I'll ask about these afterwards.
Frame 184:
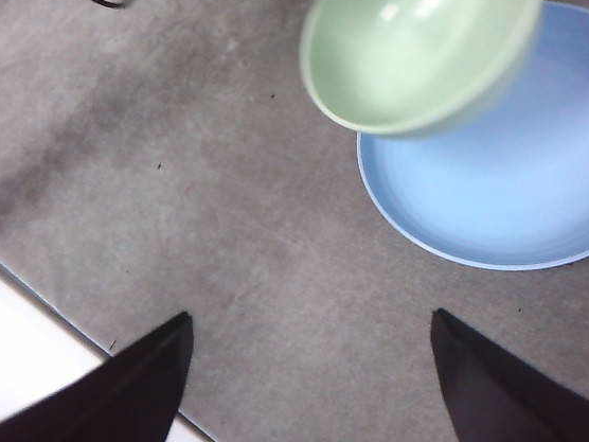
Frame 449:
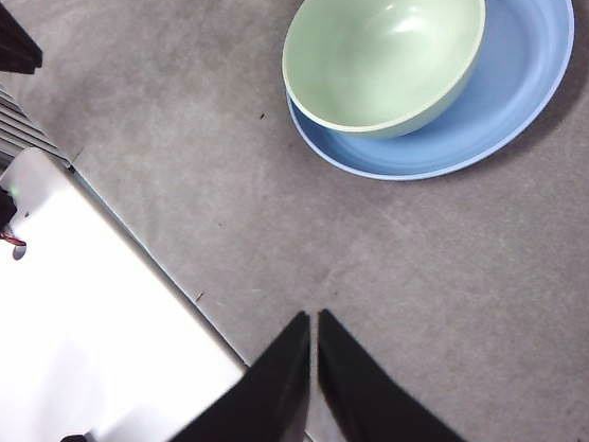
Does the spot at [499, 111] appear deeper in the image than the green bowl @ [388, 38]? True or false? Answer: False
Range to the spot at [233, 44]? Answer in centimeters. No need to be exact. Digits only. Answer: 44
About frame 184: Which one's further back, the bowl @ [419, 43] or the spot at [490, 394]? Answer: bowl @ [419, 43]
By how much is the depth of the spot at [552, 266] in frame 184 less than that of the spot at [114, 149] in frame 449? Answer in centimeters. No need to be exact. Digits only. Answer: 19
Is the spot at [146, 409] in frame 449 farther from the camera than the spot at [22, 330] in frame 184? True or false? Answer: False
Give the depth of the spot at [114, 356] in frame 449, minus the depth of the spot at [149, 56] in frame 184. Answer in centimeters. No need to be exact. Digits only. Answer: -10
